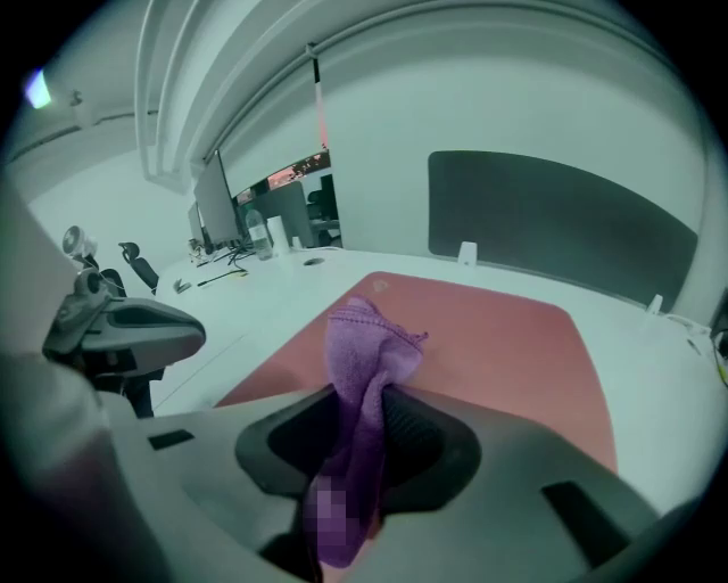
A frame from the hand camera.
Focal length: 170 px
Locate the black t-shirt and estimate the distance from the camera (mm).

No black t-shirt in this image

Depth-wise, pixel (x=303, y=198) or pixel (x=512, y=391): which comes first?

Pixel (x=512, y=391)

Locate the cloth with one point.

(x=361, y=364)

